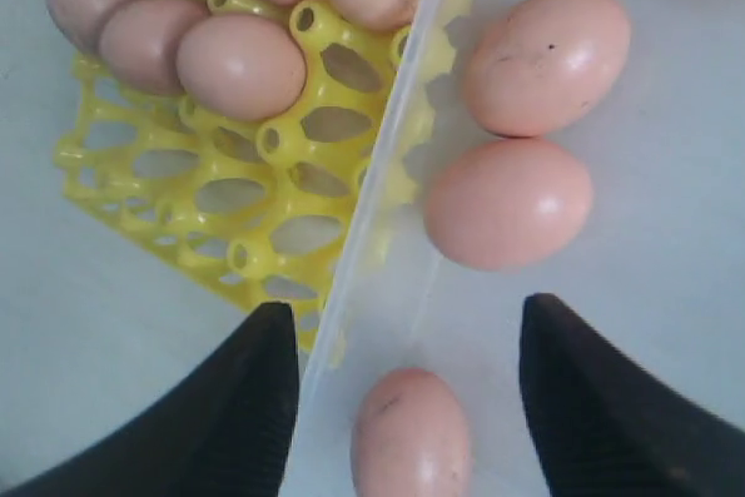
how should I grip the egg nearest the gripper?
Close slowly around its sides with light force so the shell doesn't crack.
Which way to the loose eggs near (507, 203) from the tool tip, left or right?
right
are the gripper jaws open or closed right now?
open
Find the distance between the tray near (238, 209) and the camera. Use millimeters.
279
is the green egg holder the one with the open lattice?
The lattice holder is yellow, not green.
